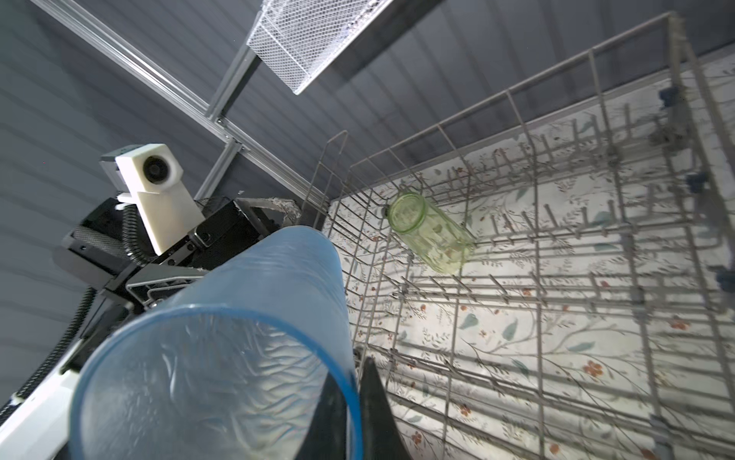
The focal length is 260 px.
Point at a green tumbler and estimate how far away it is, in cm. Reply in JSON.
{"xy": [432, 233], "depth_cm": 35.8}
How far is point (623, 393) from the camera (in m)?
0.270
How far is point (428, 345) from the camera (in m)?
0.444
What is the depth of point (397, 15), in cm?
44.3
